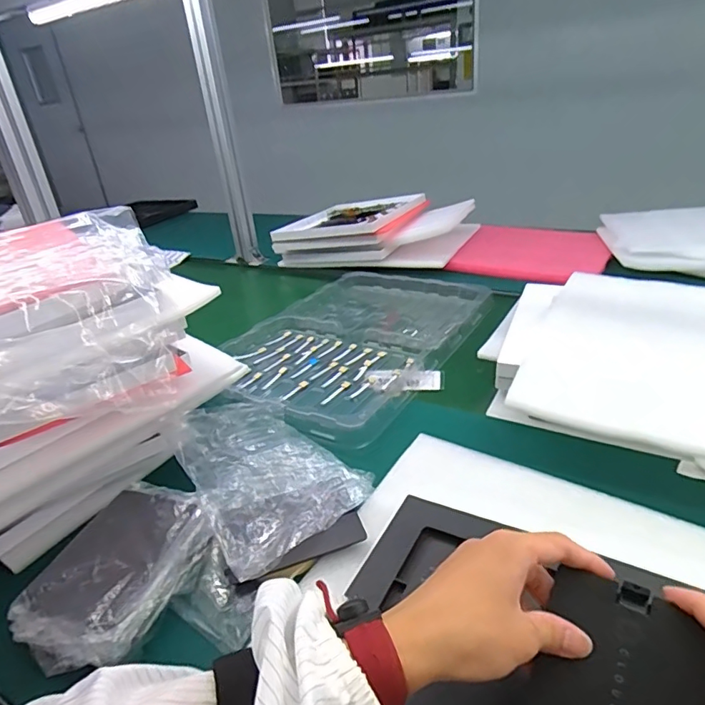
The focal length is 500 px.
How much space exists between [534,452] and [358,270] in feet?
1.98

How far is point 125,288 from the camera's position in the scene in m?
0.46

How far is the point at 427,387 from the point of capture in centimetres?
67.7

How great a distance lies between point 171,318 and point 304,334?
0.37 metres

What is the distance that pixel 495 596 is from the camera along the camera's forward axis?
0.26 metres

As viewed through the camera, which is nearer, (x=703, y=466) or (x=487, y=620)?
(x=487, y=620)

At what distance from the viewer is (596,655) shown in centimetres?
28.1

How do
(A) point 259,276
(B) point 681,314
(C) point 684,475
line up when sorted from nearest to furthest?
(C) point 684,475
(B) point 681,314
(A) point 259,276

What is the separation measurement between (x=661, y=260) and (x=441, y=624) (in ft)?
2.84

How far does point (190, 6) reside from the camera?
97.4 cm

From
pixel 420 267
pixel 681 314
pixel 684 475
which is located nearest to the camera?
pixel 684 475

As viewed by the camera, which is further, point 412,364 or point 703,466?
point 412,364

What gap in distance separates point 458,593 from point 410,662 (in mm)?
42

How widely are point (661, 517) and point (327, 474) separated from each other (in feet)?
1.00

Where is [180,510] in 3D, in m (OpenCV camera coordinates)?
(-0.151, 0.139, 0.442)

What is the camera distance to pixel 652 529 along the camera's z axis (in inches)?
16.80

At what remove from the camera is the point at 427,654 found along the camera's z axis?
234mm

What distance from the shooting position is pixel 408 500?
0.46 m

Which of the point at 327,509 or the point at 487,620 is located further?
the point at 327,509

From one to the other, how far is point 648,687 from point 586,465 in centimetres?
26.7

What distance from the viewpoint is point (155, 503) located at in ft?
1.52

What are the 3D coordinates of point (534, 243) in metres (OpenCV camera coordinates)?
(0.395, -0.237, 1.091)

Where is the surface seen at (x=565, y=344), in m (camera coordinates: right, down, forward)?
(0.249, -0.009, 0.589)
